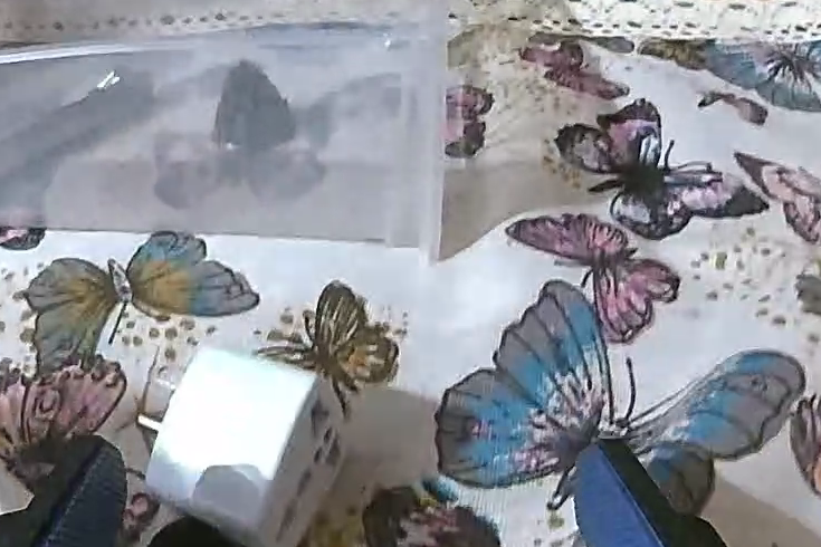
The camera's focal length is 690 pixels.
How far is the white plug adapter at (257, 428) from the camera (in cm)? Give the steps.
Actual span ~ 3.6 cm
Edges: (212, 526), (287, 365)
Span in the image = sqrt((287 - 212)**2 + (526 - 365)**2) = 178 px
Depth = focal length * actual span / span in the image = 690 * 3.6 / 178 = 14.0 cm
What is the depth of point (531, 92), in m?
0.281
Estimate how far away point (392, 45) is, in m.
0.170
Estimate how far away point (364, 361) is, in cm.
18.6
